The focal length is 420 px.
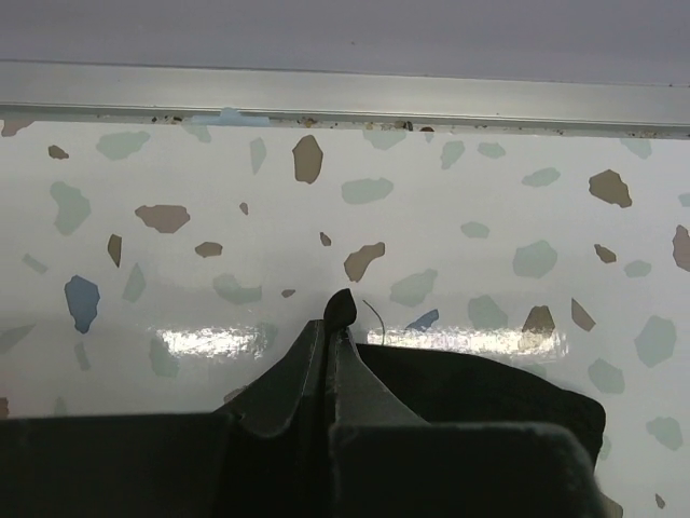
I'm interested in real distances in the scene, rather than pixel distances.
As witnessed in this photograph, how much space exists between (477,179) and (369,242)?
0.05 metres

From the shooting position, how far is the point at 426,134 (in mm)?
175

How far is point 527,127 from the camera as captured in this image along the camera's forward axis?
18.2 centimetres

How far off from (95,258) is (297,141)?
9.1cm

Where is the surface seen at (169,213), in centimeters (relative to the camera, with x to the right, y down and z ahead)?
(-7.2, -1.9, 16.5)

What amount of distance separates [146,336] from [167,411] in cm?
3.0

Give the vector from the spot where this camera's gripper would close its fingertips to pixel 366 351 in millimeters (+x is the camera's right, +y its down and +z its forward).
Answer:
(13, 9, 10)

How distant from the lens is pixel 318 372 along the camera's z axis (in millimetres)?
98

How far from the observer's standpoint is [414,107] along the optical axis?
0.597 feet

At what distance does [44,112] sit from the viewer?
18.2 cm

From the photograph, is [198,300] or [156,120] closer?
[198,300]

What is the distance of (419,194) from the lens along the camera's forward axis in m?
0.17

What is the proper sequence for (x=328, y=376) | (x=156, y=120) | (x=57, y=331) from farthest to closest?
(x=156, y=120) > (x=57, y=331) > (x=328, y=376)

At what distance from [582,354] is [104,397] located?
0.601 ft

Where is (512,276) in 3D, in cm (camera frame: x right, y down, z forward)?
(6.4, 0.6, 16.8)

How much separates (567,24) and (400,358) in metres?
0.16

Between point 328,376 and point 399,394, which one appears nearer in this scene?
point 328,376

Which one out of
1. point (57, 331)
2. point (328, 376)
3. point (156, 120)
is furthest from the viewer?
point (156, 120)

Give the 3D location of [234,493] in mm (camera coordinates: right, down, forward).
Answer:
(-11, 22, 40)

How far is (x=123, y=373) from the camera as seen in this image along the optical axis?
0.508 feet

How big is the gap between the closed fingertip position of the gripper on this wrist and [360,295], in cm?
2.2

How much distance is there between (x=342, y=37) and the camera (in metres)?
0.18

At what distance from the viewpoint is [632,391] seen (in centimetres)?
16.3

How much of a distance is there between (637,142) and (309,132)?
141 mm

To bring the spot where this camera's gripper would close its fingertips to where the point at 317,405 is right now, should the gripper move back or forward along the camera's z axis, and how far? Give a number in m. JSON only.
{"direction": "back", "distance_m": 0.067}

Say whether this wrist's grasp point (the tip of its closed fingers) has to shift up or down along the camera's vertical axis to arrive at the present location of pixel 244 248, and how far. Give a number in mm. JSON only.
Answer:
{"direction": "up", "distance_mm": 30}

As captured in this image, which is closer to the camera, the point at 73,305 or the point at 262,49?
the point at 73,305
